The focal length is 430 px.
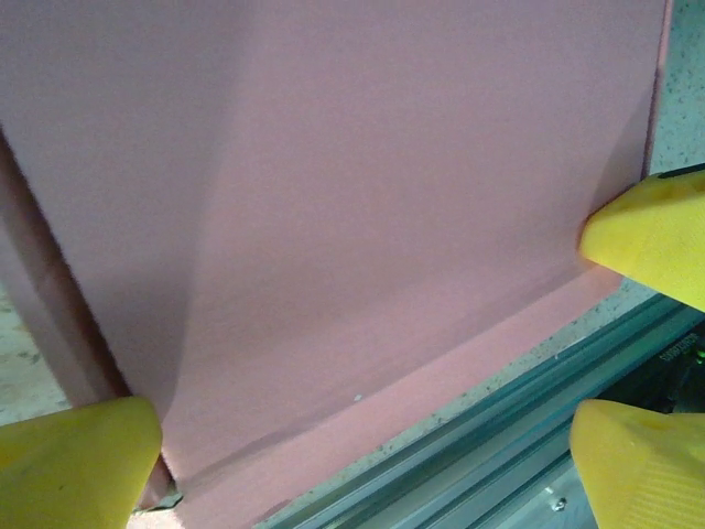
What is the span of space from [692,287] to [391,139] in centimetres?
11.9

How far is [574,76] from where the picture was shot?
134mm

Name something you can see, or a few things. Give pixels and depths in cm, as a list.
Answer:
- narrow strip [410, 398]: 14.3 cm

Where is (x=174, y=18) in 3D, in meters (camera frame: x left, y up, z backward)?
(0.032, 0.045, -0.077)

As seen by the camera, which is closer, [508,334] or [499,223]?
[499,223]

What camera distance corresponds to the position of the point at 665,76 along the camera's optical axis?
0.206m

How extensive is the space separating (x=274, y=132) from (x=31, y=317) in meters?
0.062

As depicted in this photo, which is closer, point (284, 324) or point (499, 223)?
point (284, 324)

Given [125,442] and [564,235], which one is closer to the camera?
[125,442]

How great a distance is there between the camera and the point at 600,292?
178mm

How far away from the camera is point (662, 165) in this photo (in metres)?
0.230

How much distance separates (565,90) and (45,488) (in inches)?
6.32

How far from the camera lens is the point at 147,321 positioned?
0.298 feet

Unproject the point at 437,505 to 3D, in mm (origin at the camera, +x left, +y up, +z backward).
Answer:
(-43, -122, -216)

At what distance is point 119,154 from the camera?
0.079 meters

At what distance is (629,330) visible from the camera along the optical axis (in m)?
0.279

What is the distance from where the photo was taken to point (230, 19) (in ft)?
0.268

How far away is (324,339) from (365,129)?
5.6 cm
